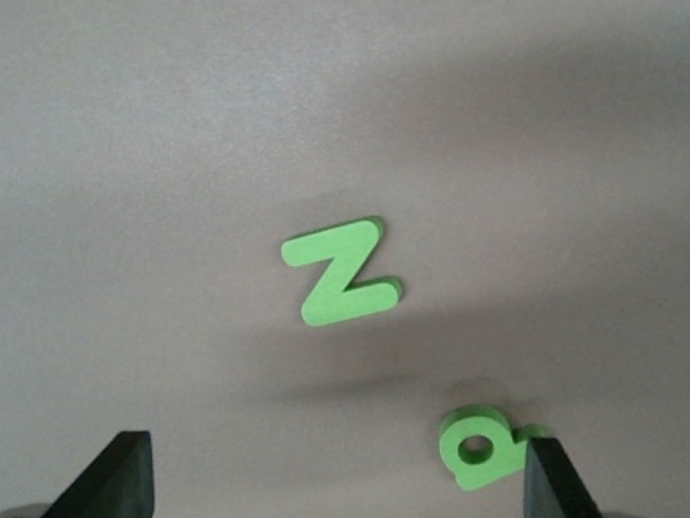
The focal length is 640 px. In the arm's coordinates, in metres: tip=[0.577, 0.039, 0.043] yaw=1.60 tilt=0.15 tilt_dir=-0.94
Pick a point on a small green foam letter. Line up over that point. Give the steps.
Small green foam letter: pixel (336, 298)
Going straight down, the gripper lands at: (366, 388)
Error right in the image: about -0.008 m
Error up in the image: about 0.033 m
Image right, in the arm's axes = (cos(yaw), sin(yaw)) = (cos(1.60), sin(1.60)) = (-0.029, 1.000)
Image up, in the arm's axes = (-sin(yaw), cos(yaw)) = (-1.000, -0.029)
Move = error right * image right + error up * image up = -0.008 * (-0.029, 1.000) + 0.033 * (-1.000, -0.029) = (-0.033, -0.009) m
Goal = tip + move = (0.577, 0.039) + (-0.033, -0.009) = (0.544, 0.030) m
Distance to move = sqrt((-0.033)^2 + (-0.009)^2) = 0.034 m
Lined up before moving (within 0.02 m)? 0.034 >= 0.02, so no
